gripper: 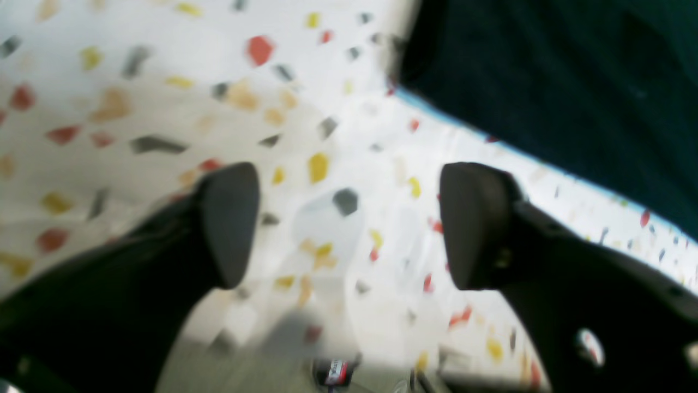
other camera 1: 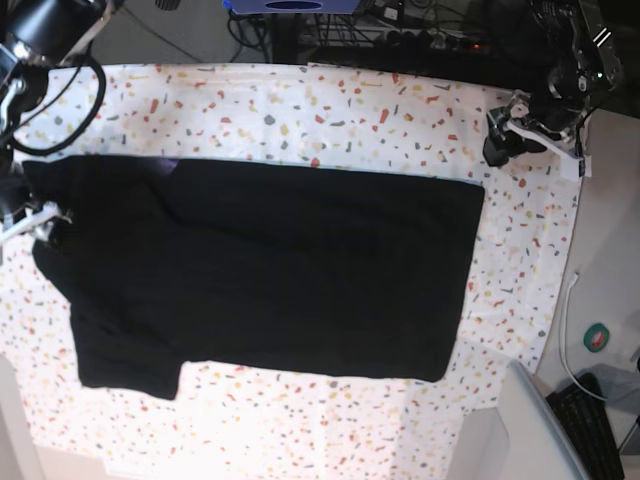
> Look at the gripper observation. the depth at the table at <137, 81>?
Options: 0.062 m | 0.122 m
0.122 m
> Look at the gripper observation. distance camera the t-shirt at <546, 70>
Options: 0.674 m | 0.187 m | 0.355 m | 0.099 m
0.187 m
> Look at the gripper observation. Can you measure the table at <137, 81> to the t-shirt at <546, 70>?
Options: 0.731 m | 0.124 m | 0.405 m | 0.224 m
0.224 m
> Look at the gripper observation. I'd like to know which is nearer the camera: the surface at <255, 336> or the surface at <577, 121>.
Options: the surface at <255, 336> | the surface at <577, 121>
the surface at <255, 336>
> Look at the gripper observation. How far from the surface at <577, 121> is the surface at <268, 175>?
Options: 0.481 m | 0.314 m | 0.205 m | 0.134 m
0.205 m
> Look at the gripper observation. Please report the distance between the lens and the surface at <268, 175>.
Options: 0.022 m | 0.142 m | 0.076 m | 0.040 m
0.142 m
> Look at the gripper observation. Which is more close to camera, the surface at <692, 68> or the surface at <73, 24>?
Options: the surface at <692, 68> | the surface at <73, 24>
the surface at <73, 24>
